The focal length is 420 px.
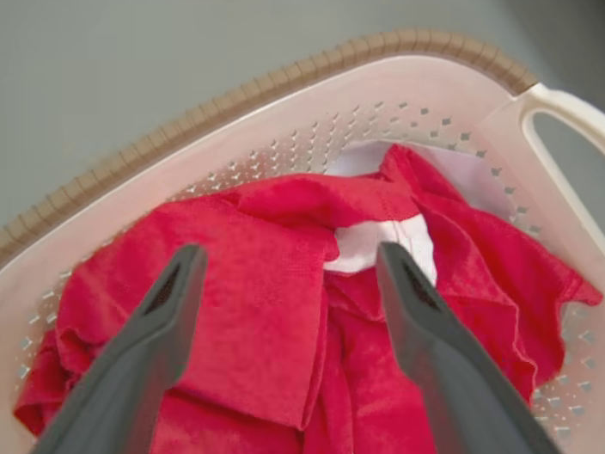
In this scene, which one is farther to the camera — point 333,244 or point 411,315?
point 333,244

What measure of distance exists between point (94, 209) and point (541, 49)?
394 millimetres

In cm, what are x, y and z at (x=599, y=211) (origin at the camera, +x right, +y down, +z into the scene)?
(24.9, -1.3, 35.7)

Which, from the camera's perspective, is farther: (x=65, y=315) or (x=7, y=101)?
(x=7, y=101)

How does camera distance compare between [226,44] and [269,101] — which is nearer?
[269,101]

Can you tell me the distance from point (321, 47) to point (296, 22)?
3.2 cm

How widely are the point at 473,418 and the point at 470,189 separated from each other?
0.648ft

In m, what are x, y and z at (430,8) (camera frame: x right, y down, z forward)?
(0.115, -0.196, 0.374)

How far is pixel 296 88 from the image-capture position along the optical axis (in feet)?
0.65

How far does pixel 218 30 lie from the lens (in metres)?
0.35

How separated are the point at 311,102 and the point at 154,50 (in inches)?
7.87

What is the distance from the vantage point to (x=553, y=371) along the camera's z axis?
227 millimetres

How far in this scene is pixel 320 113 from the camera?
0.728 feet

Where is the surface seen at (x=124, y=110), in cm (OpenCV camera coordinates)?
(-14.4, -9.4, 32.9)

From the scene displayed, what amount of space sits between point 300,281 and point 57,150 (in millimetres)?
245

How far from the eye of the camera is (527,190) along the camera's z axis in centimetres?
21.3

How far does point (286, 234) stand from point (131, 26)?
0.26 metres

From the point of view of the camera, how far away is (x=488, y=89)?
0.650 ft

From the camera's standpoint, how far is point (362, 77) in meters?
0.21

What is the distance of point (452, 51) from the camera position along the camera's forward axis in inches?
7.65

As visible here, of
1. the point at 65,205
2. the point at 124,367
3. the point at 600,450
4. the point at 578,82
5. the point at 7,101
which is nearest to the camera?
the point at 124,367

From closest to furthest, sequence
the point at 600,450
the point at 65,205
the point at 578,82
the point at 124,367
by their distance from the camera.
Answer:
the point at 124,367
the point at 65,205
the point at 600,450
the point at 578,82

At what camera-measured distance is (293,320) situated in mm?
188
